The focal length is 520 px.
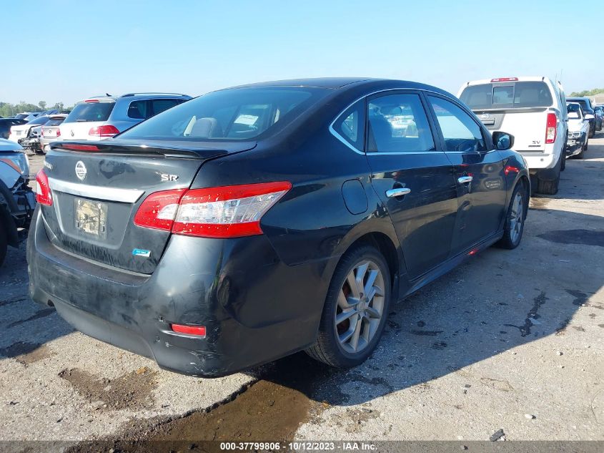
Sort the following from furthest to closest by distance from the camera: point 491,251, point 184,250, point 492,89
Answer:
point 492,89
point 491,251
point 184,250

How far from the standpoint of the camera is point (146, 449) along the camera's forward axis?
241 cm

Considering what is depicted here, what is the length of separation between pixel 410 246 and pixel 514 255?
2.54 m

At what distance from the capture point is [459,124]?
4422 mm

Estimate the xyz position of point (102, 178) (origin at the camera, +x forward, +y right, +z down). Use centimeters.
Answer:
(254, -98, -24)

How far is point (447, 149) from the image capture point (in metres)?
3.96

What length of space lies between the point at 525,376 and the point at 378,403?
0.96 meters

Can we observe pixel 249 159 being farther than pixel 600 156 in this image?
No

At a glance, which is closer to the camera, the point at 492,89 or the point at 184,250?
the point at 184,250

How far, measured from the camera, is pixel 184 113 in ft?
11.3

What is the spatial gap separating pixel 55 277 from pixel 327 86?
6.44 feet

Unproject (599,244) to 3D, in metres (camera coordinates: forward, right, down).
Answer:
(5.89, 3.40, 0.20)

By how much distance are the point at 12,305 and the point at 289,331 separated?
2757 millimetres

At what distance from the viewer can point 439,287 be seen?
4.51 m

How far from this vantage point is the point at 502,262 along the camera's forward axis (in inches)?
204

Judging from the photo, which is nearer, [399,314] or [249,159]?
[249,159]

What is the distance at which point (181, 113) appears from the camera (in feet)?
11.4

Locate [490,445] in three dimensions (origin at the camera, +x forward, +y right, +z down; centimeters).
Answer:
(244, 89, 104)

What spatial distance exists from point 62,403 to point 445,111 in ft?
11.2

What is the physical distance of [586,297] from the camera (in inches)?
169

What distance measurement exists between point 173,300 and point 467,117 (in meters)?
3.38

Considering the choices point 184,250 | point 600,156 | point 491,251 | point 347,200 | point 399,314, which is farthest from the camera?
point 600,156

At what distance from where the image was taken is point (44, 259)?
2.81 metres
